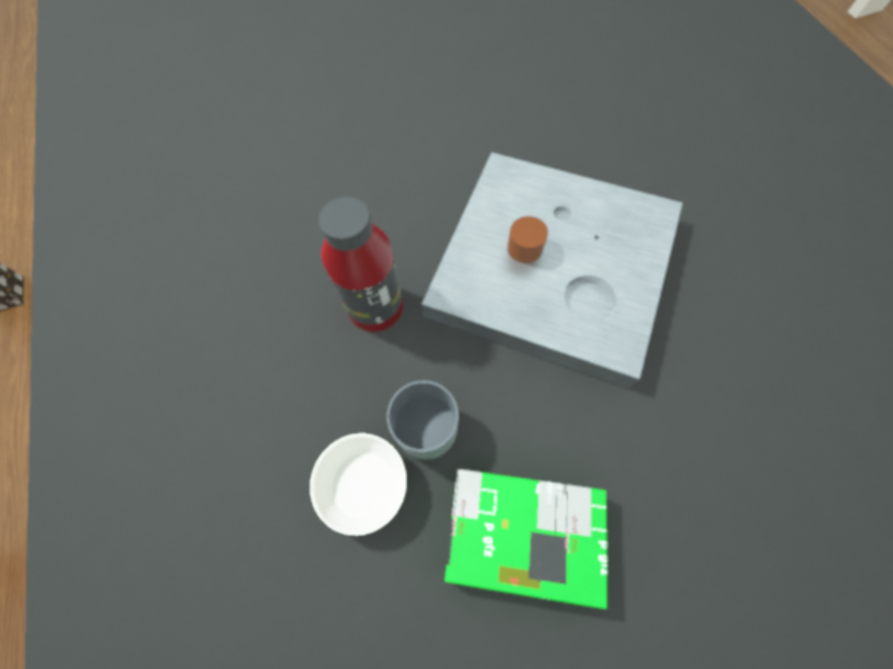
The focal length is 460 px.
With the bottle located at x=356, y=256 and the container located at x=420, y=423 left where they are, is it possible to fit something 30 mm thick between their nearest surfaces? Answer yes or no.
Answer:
Yes
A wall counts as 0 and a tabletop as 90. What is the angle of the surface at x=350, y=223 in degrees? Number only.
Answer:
90
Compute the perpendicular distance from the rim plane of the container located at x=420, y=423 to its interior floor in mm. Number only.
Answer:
31
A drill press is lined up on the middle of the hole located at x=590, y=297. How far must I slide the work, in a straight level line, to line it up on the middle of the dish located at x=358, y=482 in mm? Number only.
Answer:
214
